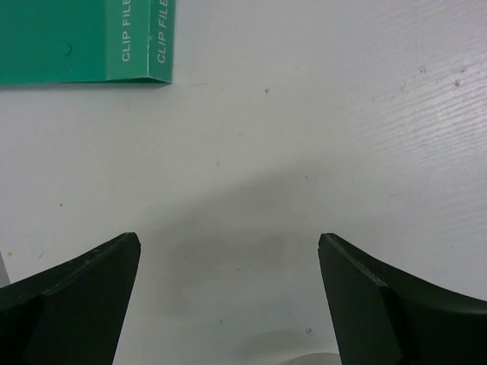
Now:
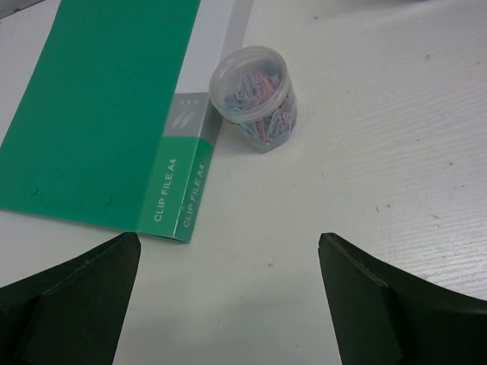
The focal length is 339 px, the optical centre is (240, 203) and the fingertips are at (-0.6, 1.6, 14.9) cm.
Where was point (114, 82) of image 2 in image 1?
out of view
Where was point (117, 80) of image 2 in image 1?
out of view
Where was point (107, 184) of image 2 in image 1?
[61, 29]
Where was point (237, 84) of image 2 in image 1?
out of view
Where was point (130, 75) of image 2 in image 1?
out of view
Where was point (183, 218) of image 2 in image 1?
[155, 51]
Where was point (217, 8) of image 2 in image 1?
out of view
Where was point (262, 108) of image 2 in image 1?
out of view
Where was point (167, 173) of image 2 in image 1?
out of view
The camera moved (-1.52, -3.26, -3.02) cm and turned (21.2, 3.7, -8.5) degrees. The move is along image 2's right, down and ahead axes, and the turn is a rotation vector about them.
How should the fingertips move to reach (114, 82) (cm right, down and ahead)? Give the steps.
Match in image 1: out of view, so can't triangulate
Depth by eye ≈ 32.4 cm
Right of the camera ≈ -12.2 cm
Down from the camera ≈ -11.7 cm
From the fingertips = (right, down, depth) - fingertips = (-12.2, -11.7, 32.4) - (-0.6, 1.6, 14.9) = (-11.6, -13.3, 17.5) cm
Between the fingers? no
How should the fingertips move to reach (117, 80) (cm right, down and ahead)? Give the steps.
Match in image 1: out of view, so can't triangulate
Depth by eye ≈ 32.3 cm
Right of the camera ≈ -11.9 cm
Down from the camera ≈ -11.9 cm
From the fingertips = (right, down, depth) - fingertips = (-11.9, -11.9, 32.3) - (-0.6, 1.6, 14.9) = (-11.3, -13.5, 17.4) cm
Between the fingers? no
